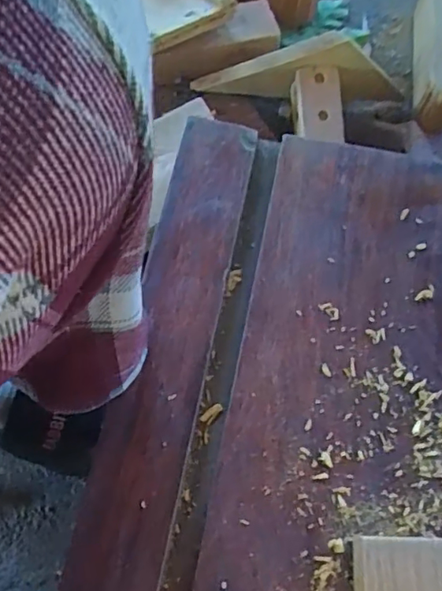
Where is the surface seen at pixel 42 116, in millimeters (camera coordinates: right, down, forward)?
(-32, -32, 103)

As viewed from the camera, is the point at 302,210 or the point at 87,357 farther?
the point at 302,210

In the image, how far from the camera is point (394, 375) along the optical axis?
361 mm

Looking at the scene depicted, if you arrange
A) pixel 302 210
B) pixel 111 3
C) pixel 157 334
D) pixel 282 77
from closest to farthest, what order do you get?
pixel 111 3
pixel 157 334
pixel 302 210
pixel 282 77

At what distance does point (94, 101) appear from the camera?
0.111 meters

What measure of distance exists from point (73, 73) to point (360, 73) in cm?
55.5

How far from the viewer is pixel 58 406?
0.330 metres

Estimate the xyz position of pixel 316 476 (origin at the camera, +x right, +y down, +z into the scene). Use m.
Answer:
(0.057, 0.108, 0.336)

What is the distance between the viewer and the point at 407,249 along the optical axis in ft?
1.295

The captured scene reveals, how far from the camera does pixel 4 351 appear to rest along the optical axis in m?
0.163

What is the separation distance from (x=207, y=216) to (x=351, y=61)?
0.284 m

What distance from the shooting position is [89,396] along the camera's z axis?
1.060 feet

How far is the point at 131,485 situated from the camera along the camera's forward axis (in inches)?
12.96

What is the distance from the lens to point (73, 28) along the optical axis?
104 mm

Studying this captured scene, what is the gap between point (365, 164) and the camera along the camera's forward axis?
421 mm

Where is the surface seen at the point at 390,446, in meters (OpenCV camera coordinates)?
(0.104, 0.092, 0.345)

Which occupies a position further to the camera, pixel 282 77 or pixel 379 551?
pixel 282 77

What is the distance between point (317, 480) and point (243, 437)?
0.164 feet

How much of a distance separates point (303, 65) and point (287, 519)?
44.7cm

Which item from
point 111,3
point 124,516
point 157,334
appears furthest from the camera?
point 157,334

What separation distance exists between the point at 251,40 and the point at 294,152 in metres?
0.285

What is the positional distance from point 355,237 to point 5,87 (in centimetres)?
33.0

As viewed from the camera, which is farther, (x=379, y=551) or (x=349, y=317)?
(x=349, y=317)
